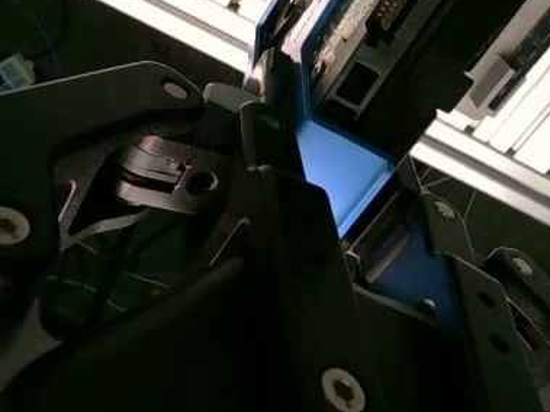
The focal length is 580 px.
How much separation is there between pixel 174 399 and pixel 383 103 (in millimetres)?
82

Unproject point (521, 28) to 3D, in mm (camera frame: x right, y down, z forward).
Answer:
(167, -120, 377)

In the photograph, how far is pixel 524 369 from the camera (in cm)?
8.7

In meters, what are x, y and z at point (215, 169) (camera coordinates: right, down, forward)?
(-0.012, -0.007, 0.111)

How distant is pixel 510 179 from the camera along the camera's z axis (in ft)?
1.50

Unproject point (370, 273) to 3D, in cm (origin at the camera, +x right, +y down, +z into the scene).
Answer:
(2.1, 1.5, 12.8)

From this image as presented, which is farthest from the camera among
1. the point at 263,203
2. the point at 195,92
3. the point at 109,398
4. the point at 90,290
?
the point at 90,290

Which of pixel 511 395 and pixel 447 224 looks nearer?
pixel 511 395

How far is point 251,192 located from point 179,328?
30 mm

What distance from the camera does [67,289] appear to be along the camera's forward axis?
5.445ft

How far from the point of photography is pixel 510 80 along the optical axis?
1.238ft

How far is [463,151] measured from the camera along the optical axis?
0.45 m

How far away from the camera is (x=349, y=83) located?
0.12 m

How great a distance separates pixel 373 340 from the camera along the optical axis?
0.09 metres

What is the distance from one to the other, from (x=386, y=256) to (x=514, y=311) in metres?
0.03

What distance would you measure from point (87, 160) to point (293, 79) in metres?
0.07

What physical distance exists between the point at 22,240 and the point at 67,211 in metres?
0.03

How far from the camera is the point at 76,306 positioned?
1679 millimetres

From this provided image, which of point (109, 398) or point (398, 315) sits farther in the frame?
point (398, 315)

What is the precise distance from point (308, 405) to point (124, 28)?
1.30 meters

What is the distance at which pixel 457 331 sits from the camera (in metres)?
0.09

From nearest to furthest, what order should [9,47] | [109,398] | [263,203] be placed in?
[109,398], [263,203], [9,47]

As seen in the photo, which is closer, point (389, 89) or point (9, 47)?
point (389, 89)
